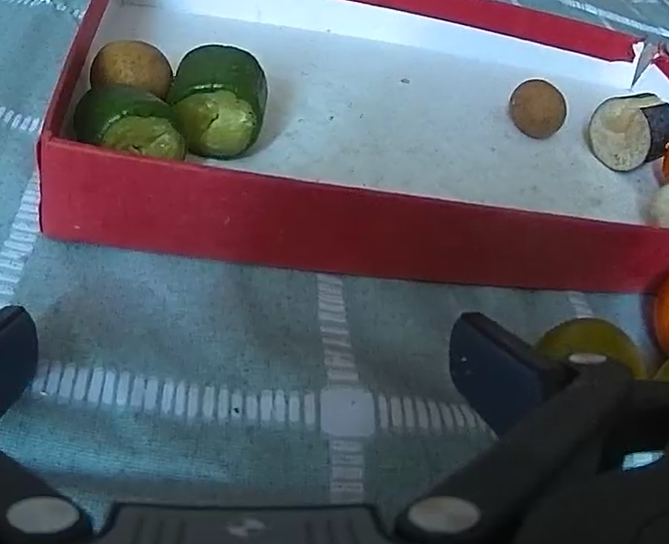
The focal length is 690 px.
What's the distance to the spot at 331,358 from the camera position in cm? Number only.
Answer:
17.7
How far from the camera would you say the spot at 540,38 is in cm? Number only.
Answer:
35.7
Estimate how far from the lens the spot at 362,458 is. In cm, please. Number only.
Answer:
15.7
